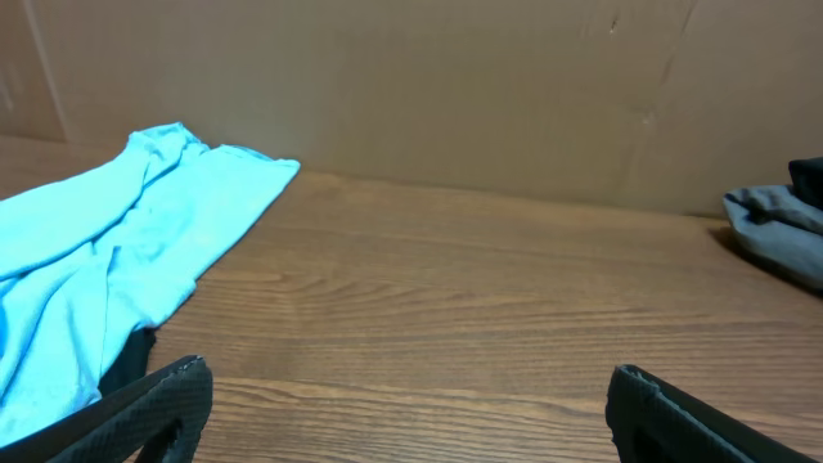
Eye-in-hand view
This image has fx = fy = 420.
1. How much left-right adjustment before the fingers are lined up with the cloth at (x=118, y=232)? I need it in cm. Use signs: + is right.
-27.3
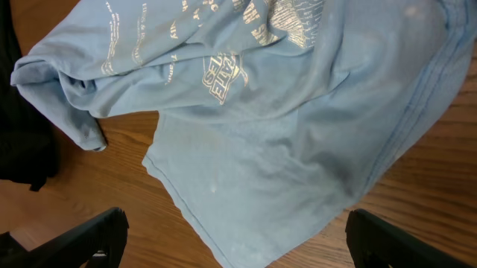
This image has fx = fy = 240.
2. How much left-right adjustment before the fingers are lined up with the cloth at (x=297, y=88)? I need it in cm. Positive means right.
4.9
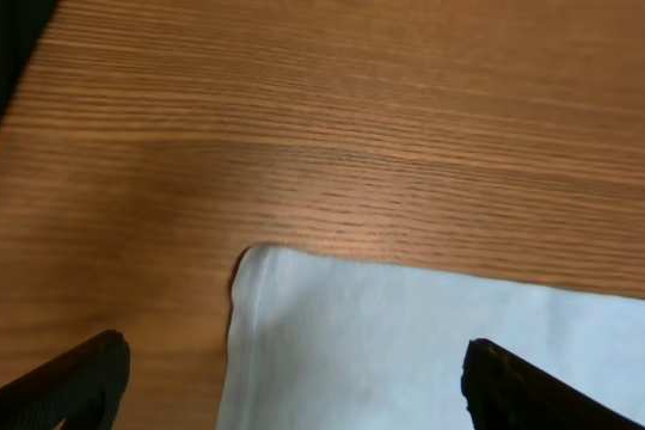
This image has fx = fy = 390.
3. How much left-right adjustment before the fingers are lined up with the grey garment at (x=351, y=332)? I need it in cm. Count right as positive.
2.7
